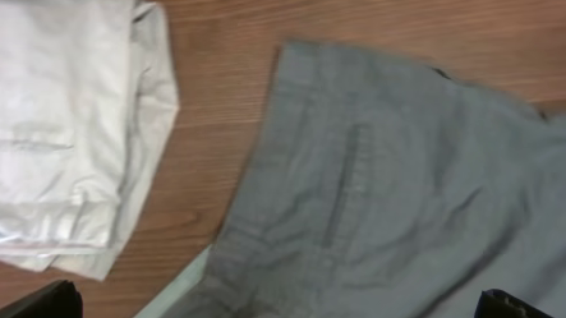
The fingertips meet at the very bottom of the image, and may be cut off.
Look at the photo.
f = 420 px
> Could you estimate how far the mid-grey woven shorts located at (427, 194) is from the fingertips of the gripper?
I estimate 36.4cm.
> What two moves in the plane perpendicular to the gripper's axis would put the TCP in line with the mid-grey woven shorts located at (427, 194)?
You'd move 15.1cm to the right and 14.9cm down.
